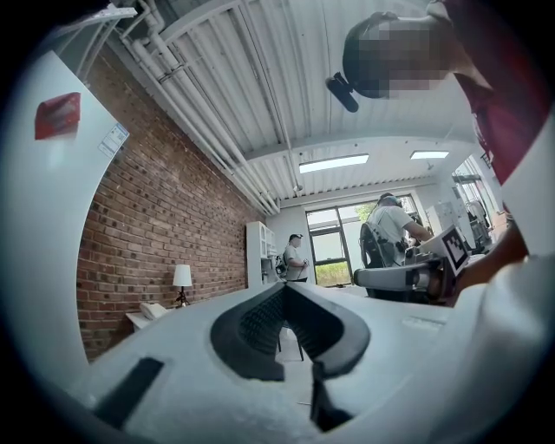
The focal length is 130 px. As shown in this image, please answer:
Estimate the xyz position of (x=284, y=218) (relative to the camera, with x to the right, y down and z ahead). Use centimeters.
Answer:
(15.1, -7.1, 361.8)

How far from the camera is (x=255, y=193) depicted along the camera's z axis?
2.803 meters

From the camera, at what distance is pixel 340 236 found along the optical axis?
11.063 ft

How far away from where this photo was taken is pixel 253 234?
227.9cm

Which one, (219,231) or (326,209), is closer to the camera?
(219,231)

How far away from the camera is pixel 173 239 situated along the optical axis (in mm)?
1007

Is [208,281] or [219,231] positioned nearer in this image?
[208,281]

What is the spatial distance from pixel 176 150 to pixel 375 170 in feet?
12.433

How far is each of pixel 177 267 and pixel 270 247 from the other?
198.8 cm

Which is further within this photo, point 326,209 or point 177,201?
point 326,209

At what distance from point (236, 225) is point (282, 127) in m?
1.734

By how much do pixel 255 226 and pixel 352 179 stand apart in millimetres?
2627

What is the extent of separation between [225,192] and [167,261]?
1341 mm

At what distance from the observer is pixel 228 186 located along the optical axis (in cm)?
210.7

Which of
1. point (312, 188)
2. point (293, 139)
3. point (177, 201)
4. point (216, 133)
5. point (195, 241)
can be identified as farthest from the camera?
point (312, 188)

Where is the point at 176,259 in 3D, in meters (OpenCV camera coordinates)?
(-0.943, 0.359, 0.991)

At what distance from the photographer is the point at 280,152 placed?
1887mm

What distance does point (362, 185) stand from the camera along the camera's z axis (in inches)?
124.74

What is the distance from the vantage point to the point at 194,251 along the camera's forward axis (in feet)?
4.039

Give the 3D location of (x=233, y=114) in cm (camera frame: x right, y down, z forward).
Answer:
(-61.3, -143.4, 141.4)

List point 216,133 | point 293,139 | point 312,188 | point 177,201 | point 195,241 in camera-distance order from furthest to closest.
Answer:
point 312,188, point 293,139, point 216,133, point 195,241, point 177,201

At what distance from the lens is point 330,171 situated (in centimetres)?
269.4

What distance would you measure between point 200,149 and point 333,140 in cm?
189.3
